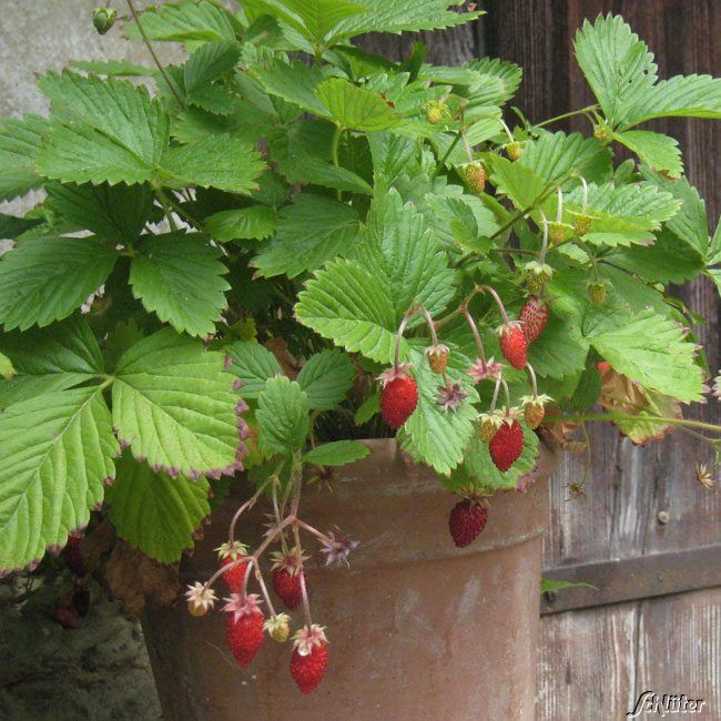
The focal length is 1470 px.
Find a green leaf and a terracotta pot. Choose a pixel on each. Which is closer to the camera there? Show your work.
Green leaf: pixel (178, 406), depth ≈ 53.0 cm
Terracotta pot: pixel (379, 610), depth ≈ 59.1 cm
Depths: 53.0 < 59.1
Answer: green leaf
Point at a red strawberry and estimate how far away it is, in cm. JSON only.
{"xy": [243, 627], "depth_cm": 49.9}
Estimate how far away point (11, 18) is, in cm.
81.0
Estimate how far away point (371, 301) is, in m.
0.534
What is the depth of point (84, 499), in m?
0.510
